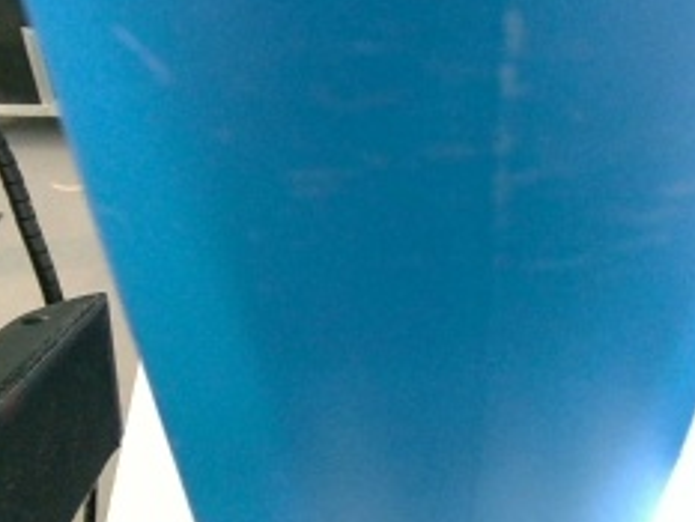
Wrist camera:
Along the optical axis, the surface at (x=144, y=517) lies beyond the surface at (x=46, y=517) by 24.3 centimeters.
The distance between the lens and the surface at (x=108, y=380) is 9.4 centimeters.
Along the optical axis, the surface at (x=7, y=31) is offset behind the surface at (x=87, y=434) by 193.9 centimeters.
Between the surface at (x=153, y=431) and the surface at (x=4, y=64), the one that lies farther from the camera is the surface at (x=4, y=64).
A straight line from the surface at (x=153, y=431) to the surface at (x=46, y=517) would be 30.3 centimeters long.
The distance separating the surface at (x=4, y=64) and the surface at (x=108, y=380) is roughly 234.8 centimeters.
